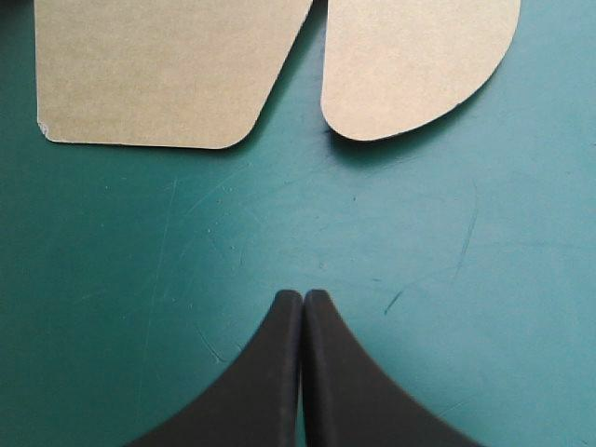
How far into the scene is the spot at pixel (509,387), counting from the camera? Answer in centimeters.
around 18.2cm
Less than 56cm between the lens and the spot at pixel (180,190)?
yes
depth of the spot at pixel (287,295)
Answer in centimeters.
around 11.3cm
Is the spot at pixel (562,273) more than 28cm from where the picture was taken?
no
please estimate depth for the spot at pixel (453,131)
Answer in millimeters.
around 219mm
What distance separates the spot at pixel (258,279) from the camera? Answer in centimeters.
around 21.1cm
